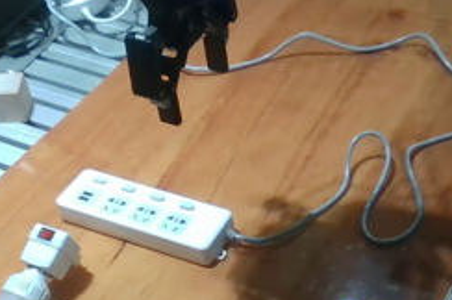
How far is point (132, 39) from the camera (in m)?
0.728
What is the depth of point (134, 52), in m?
0.733
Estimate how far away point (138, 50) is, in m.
0.730
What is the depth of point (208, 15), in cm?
77.8
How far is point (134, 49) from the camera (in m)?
0.731
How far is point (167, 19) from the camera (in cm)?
73.7
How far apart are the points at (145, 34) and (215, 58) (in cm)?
13.0
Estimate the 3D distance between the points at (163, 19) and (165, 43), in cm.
3.2
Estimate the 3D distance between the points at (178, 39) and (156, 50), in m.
0.036
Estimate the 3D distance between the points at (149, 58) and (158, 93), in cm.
3.5
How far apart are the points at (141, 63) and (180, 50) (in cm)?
4.1
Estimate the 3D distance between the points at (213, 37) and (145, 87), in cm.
11.4
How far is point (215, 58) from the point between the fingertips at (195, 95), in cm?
4.6
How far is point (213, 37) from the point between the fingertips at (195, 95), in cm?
5.9
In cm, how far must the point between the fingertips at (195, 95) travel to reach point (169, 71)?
7.4
